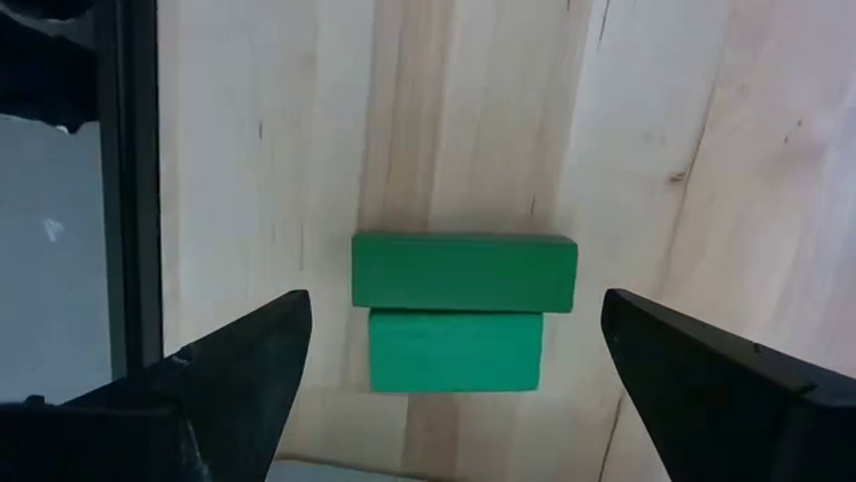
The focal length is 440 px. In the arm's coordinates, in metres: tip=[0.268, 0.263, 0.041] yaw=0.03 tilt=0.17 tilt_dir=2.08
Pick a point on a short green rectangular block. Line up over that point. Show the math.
Short green rectangular block: pixel (463, 273)
Where the gripper would land: (466, 270)
Offset right in the picture ≈ 0.000 m
Offset up in the picture ≈ -0.001 m
Picture right, in the arm's axes = (cos(yaw), sin(yaw)) = (cos(0.03), sin(0.03)) = (1.000, 0.030)
Picture up, in the arm's axes = (-sin(yaw), cos(yaw)) = (-0.030, 1.000)
Move = offset right × picture right + offset up × picture up = 0.000 × (1.000, 0.030) + (-0.001) × (-0.030, 1.000) = (0.000, -0.001) m
Target = tip + move = (0.268, 0.263) + (0.000, -0.001) = (0.268, 0.262) m
Distance to move = √(0.000² + (-0.001)²) = 0.001 m
Lined up before moving (within 0.02 m)? 0.001 < 0.02, so yes
